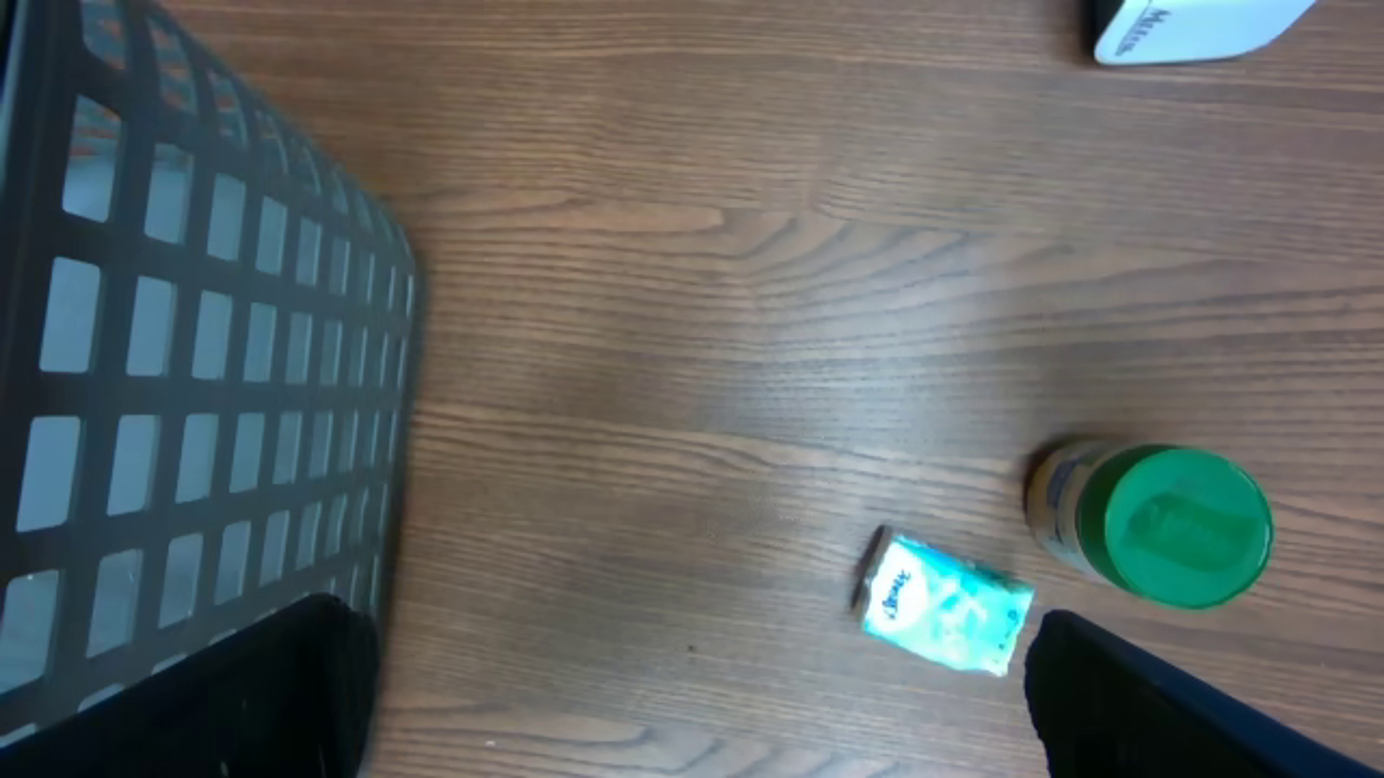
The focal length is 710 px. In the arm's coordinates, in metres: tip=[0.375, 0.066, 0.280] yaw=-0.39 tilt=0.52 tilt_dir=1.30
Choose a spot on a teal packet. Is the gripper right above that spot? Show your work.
Teal packet: at (939, 606)
Spot straight below the gripper: (729, 484)
Gap right in the picture ≈ 0.104 m
Gap up in the picture ≈ -0.056 m
Picture right, in the arm's axes = (cos(yaw), sin(yaw)) = (cos(-0.39), sin(-0.39)) = (0.925, -0.380)
Picture up, in the arm's axes = (-sin(yaw), cos(yaw)) = (0.380, 0.925)
Move = gap right * picture right + gap up * picture up = 0.104 * (0.925, -0.380) + (-0.056) * (0.380, 0.925) = (0.075, -0.091) m
Goal = tip + move = (0.375, 0.066) + (0.075, -0.091) = (0.450, -0.025) m
Length of the move = sqrt(0.075^2 + (-0.091)^2) = 0.118 m
Lined up (within 0.02 m)? 0.118 >= 0.02, so no
